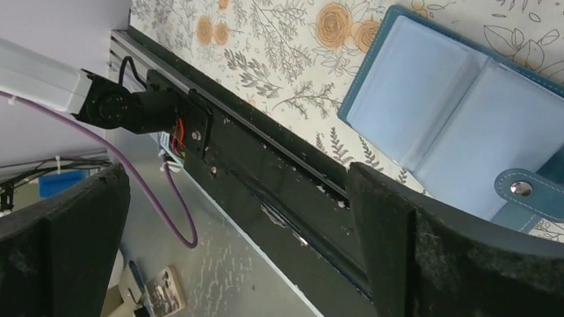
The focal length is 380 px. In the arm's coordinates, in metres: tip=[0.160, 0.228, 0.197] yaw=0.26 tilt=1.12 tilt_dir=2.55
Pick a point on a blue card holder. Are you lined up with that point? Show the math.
Blue card holder: pixel (495, 135)
Spot straight below the gripper: (453, 126)
Gap right in the picture ≈ 0.026 m
Gap up in the picture ≈ -0.002 m
Picture right, in the arm's axes = (cos(yaw), sin(yaw)) = (cos(0.26), sin(0.26)) = (0.966, 0.257)
Picture up, in the arm's axes = (-sin(yaw), cos(yaw)) = (-0.257, 0.966)
Move = gap right × picture right + gap up × picture up = 0.026 × (0.966, 0.257) + (-0.002) × (-0.257, 0.966) = (0.026, 0.005) m
Target = tip + move = (0.160, 0.228) + (0.026, 0.005) = (0.186, 0.233) m
Distance to move = √(0.026² + 0.005²) = 0.026 m
Lined up (within 0.02 m)? 0.026 ≥ 0.02, so no
